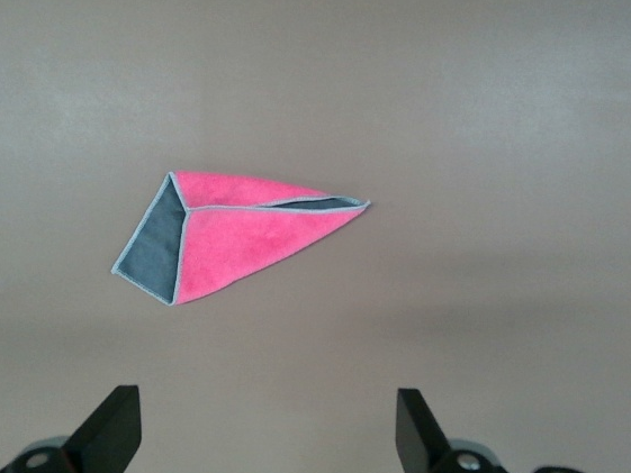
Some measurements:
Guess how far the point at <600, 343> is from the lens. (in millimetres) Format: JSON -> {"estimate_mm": 605}
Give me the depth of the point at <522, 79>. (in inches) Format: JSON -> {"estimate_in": 21.4}
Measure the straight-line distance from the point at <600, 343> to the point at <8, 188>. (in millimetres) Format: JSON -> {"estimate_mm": 807}
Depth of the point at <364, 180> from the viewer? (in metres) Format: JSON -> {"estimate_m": 0.554}
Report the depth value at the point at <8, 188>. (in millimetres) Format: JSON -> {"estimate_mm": 528}
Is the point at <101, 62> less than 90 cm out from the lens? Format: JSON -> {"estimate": true}
